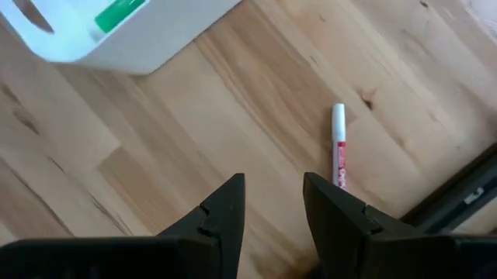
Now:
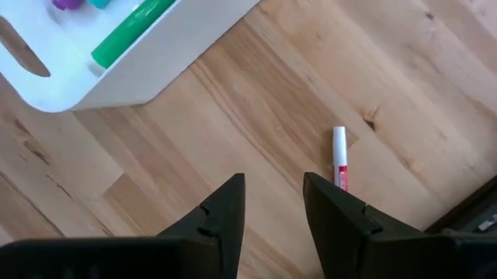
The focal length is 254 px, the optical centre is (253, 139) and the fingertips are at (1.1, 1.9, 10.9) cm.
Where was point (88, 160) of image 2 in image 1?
[83, 131]
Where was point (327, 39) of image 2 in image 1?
[330, 22]
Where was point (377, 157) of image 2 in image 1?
[373, 135]
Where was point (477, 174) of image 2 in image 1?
[464, 154]
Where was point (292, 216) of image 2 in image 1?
[290, 194]
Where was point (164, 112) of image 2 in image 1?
[167, 85]
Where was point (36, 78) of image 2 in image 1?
[41, 32]
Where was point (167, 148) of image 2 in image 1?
[168, 121]
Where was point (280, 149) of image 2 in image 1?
[281, 125]
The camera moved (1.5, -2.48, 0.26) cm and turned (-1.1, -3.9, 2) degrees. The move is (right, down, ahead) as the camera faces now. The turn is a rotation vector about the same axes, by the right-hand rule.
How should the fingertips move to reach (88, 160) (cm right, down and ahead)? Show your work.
In image 1: (83, 131)
Lens distortion: small
Without the rotation = (83, 131) rotated by (1.1, 3.9, -2) degrees = (107, 132)
Shift in y = 132 − 160 = -28 px
Pixels from centre = 132 − 139 = -7 px
Depth = (focal length × move down − pixels from centre × move ahead) ÷ shift = (254 × (-2.48) − (-7) × 0.26) ÷ (-28) = (-629.92 − (-1.82)) ÷ (-28) = -628.1 ÷ (-28) = 22.4 cm
Right of the camera ≈ -14.7 cm
Down from the camera ≈ 1.9 cm
From the fingertips = (right, down, depth) − fingertips = (-14.7, 1.9, 22.4) − (1.1, 1.9, 10.9) = (-15.8, 0.0, 11.5) cm
Between the fingers? no
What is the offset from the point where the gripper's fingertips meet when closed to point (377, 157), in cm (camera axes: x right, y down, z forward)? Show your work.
In image 1: (373, 135)
Lens distortion: small
Without the rotation = (373, 135) rotated by (1.1, 3.9, -2) degrees = (395, 125)
Shift in y = 125 − 157 = -32 px
Pixels from centre = 125 − 139 = -14 px
Depth = (focal length × move down − pixels from centre × move ahead) ÷ shift = (254 × (-2.48) − (-14) × 0.26) ÷ (-32) = (-629.92 − (-3.64)) ÷ (-32) = -626.28 ÷ (-32) = 19.6 cm
Right of the camera = (x − centre x) × depth ÷ focal length = (377 − 253) × 19.6 ÷ 254 = 9.6 cm
Down from the camera = (y − centre y) × depth ÷ focal length = (157 − 139) × 19.6 ÷ 254 = 1.4 cm
From the fingertips = (right, down, depth) − fingertips = (9.6, 1.4, 19.6) − (1.1, 1.9, 10.9) = (8.5, -0.5, 8.7) cm
Between the fingers? no
